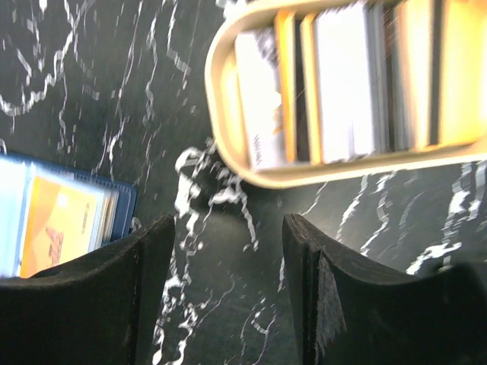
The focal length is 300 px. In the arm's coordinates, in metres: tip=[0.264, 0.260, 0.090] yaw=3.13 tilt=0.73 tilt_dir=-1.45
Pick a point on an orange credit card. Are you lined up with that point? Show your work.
Orange credit card: pixel (62, 209)
Where the gripper would land if lowered vertically: (241, 192)
Error right in the image: about -0.129 m
Error up in the image: about -0.011 m
Image right, in the arm's axes = (cos(yaw), sin(yaw)) = (cos(3.13), sin(3.13)) = (-1.000, 0.012)
Image up, in the arm's axes = (-sin(yaw), cos(yaw)) = (-0.012, -1.000)
Move = error right * image right + error up * image up = -0.129 * (-1.000, 0.012) + (-0.011) * (-0.012, -1.000) = (0.129, 0.009) m
Target = tip + move = (0.264, 0.260) + (0.129, 0.009) = (0.393, 0.269) m
Length of the move = sqrt(0.129^2 + 0.009^2) = 0.129 m
Lined up (within 0.02 m)? 0.129 >= 0.02, so no
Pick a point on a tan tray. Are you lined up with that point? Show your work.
Tan tray: pixel (221, 68)
Where the gripper would land if lowered vertically: (241, 192)
Error right in the image: about -0.012 m
Error up in the image: about 0.084 m
Image right, in the arm's axes = (cos(yaw), sin(yaw)) = (cos(3.13), sin(3.13)) = (-1.000, 0.012)
Image up, in the arm's axes = (-sin(yaw), cos(yaw)) = (-0.012, -1.000)
Move = error right * image right + error up * image up = -0.012 * (-1.000, 0.012) + 0.084 * (-0.012, -1.000) = (0.011, -0.084) m
Target = tip + move = (0.264, 0.260) + (0.011, -0.084) = (0.275, 0.176) m
Length of the move = sqrt(0.011^2 + (-0.084)^2) = 0.085 m
Lined up (within 0.02 m)? 0.085 >= 0.02, so no
